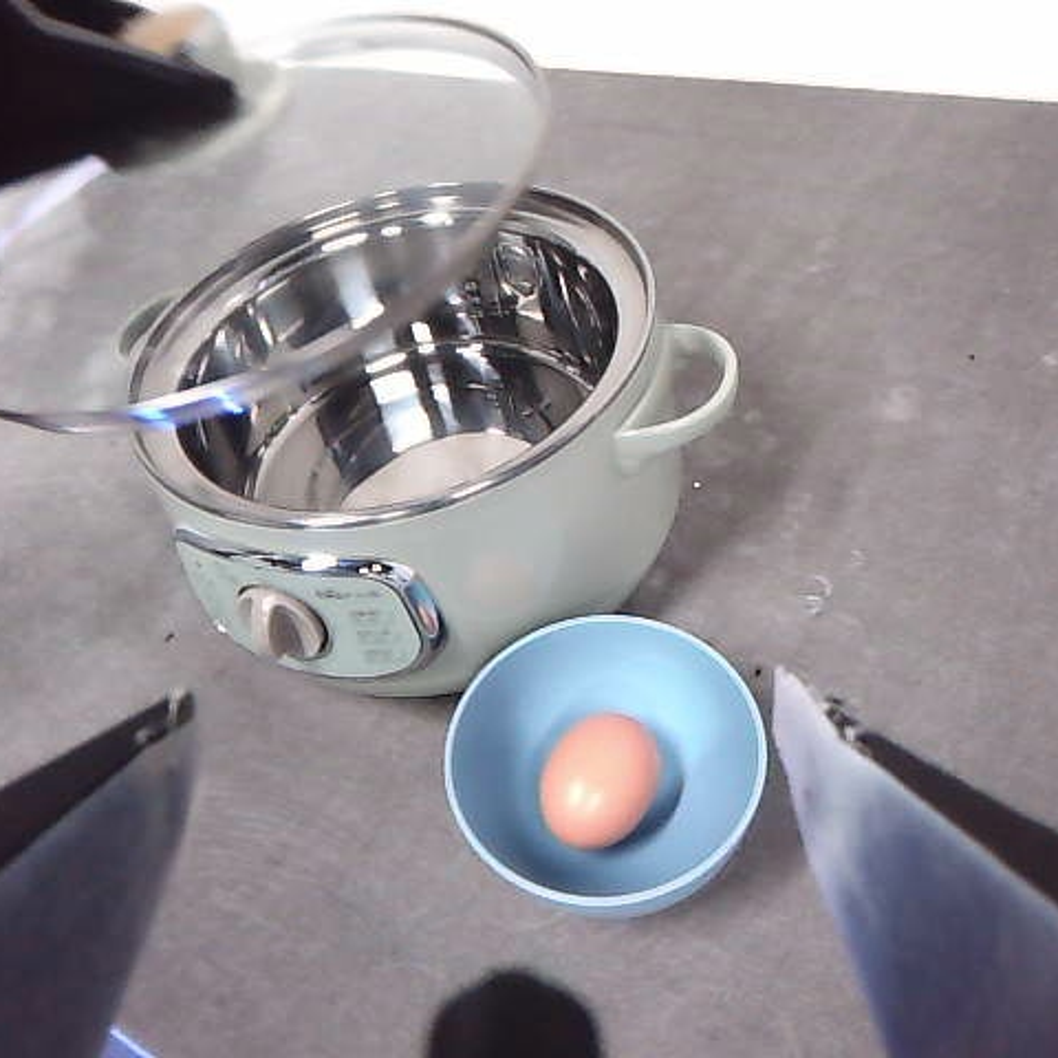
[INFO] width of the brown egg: 42 millimeters
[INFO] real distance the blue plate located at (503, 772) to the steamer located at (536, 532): 101 millimeters
